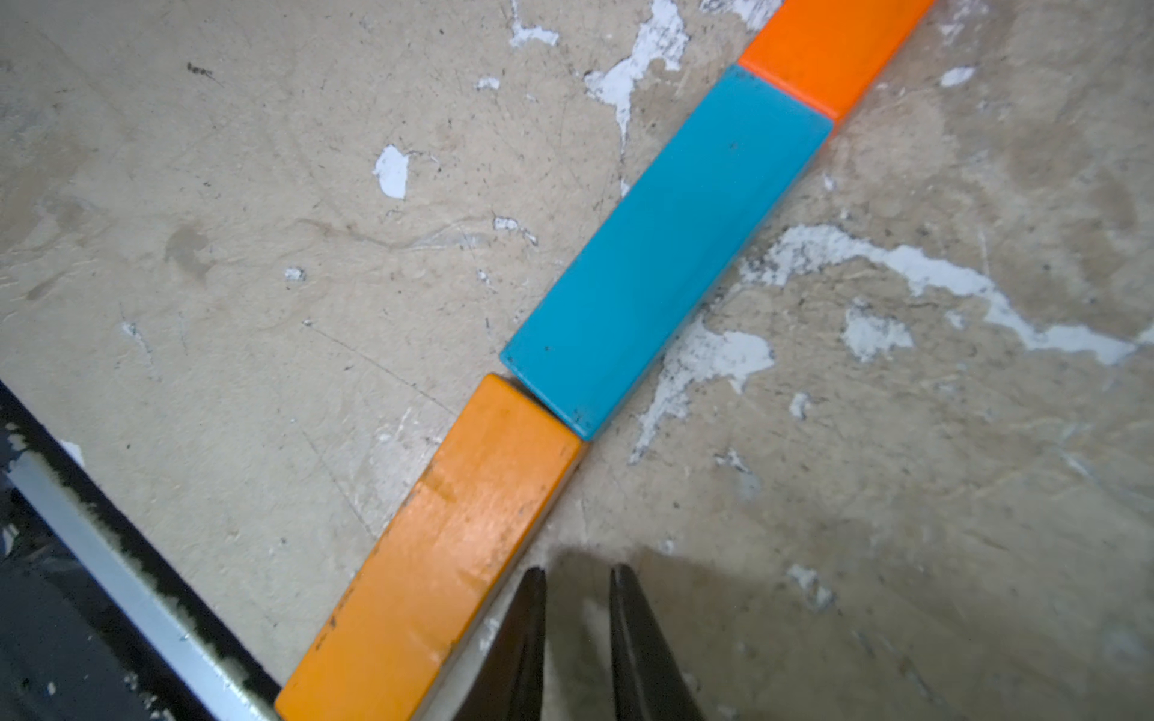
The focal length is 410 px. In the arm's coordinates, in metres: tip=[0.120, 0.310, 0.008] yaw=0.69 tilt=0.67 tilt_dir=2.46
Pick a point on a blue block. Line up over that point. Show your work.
Blue block: pixel (675, 234)
Going straight down, the gripper lands at: (578, 584)
Gap right in the image ~ 0.025 m
Gap up in the image ~ 0.077 m
Image right, in the arm's axes = (cos(yaw), sin(yaw)) = (cos(0.69), sin(0.69)) = (0.771, 0.637)
Image up, in the arm's axes = (-sin(yaw), cos(yaw)) = (-0.637, 0.771)
Move = gap right * image right + gap up * image up = 0.025 * (0.771, 0.637) + 0.077 * (-0.637, 0.771) = (-0.030, 0.075) m
Target = tip + move = (0.120, 0.310) + (-0.030, 0.075) = (0.090, 0.385) m
Length of the move = sqrt((-0.030)**2 + 0.075**2) = 0.081 m
Already lined up (within 0.02 m)? 0.081 >= 0.02, so no
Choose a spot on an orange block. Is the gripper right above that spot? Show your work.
Orange block: pixel (506, 456)
Going straight down, the gripper lands at: (578, 584)
Gap right in the image ~ -0.015 m
Gap up in the image ~ 0.028 m
Image right, in the arm's axes = (cos(yaw), sin(yaw)) = (cos(0.69), sin(0.69)) = (0.771, 0.637)
Image up, in the arm's axes = (-sin(yaw), cos(yaw)) = (-0.637, 0.771)
Move = gap right * image right + gap up * image up = -0.015 * (0.771, 0.637) + 0.028 * (-0.637, 0.771) = (-0.029, 0.012) m
Target = tip + move = (0.120, 0.310) + (-0.029, 0.012) = (0.091, 0.322) m
Length of the move = sqrt((-0.029)**2 + 0.012**2) = 0.031 m
Lined up (within 0.02 m)? 0.031 >= 0.02, so no
